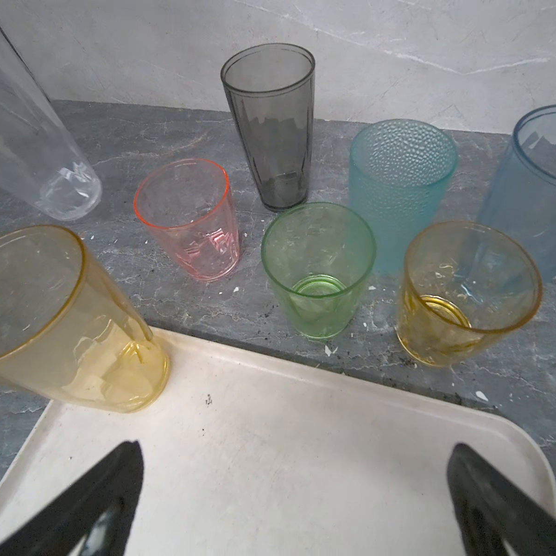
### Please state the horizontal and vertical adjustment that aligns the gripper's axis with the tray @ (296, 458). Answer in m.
Aligning the claw with the tray @ (296, 458) in the end effector's frame takes 0.002 metres left and 0.130 metres down.

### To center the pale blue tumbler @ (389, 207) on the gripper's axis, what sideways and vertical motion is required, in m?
In the tool frame, pointing the fingers straight at the pale blue tumbler @ (389, 207) calls for a shift of 0.067 metres right and 0.028 metres up.

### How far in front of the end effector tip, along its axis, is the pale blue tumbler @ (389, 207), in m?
0.170 metres more.

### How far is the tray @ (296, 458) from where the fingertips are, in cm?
About 15.8 centimetres straight-line.

